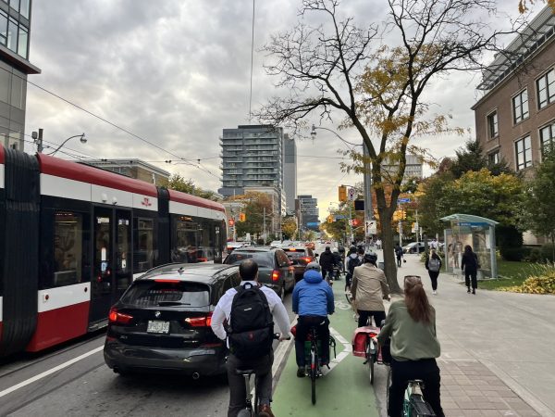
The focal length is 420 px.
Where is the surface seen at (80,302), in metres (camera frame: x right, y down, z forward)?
(-3.55, 1.69, 7.54)

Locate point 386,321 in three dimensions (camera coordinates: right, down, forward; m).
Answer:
(0.98, 1.02, 3.79)

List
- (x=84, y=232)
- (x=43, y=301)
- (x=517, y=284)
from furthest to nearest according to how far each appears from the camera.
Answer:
(x=517, y=284)
(x=84, y=232)
(x=43, y=301)

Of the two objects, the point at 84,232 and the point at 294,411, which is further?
the point at 84,232

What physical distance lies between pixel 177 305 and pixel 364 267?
3016 millimetres

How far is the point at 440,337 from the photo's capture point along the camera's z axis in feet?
26.5

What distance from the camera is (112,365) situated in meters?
5.19

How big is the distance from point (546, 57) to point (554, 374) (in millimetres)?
29674

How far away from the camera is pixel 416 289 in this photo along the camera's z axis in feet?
11.6

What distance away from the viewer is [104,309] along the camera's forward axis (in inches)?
327

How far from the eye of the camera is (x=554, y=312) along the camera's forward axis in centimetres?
1073

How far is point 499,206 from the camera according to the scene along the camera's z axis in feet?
84.0

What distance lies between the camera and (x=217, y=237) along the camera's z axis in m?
16.4

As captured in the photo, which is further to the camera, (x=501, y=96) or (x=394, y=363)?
(x=501, y=96)

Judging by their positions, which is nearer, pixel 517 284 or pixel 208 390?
pixel 208 390

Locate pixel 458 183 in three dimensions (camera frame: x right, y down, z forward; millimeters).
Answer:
(11725, -1649, 27156)

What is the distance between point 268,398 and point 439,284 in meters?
15.6

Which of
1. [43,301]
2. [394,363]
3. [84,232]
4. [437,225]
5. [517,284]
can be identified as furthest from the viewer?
[437,225]

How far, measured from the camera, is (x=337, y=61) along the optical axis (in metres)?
14.7

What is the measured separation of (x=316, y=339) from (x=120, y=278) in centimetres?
523

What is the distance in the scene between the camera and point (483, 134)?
40.7 metres

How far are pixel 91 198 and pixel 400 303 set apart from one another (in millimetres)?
6648

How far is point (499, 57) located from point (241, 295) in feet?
132
